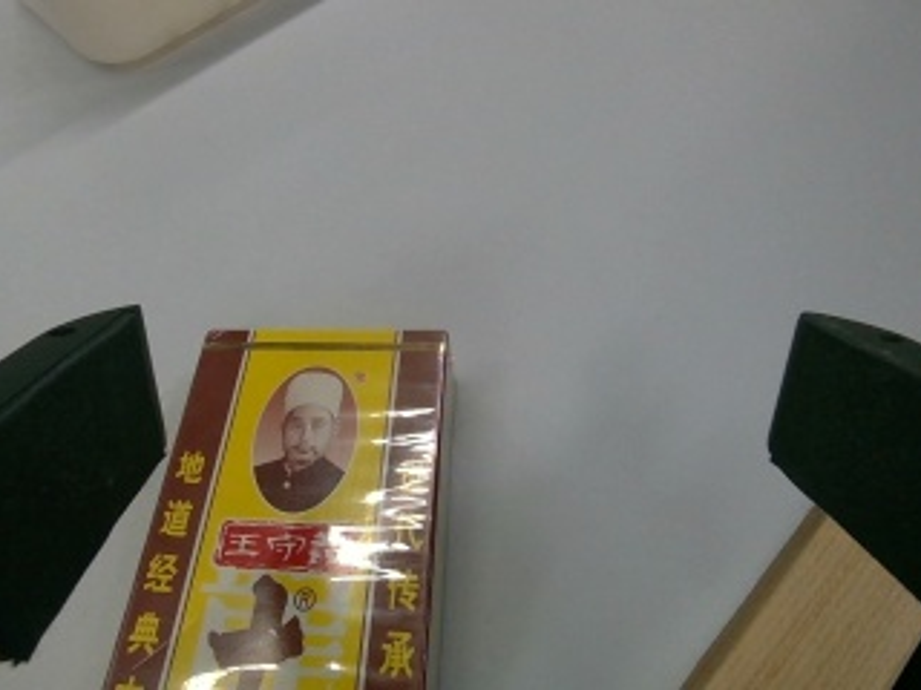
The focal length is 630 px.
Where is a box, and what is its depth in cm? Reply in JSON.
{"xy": [286, 590], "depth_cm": 11.6}
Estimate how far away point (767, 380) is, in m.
0.153
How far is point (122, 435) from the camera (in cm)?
8.3
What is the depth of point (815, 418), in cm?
8.1
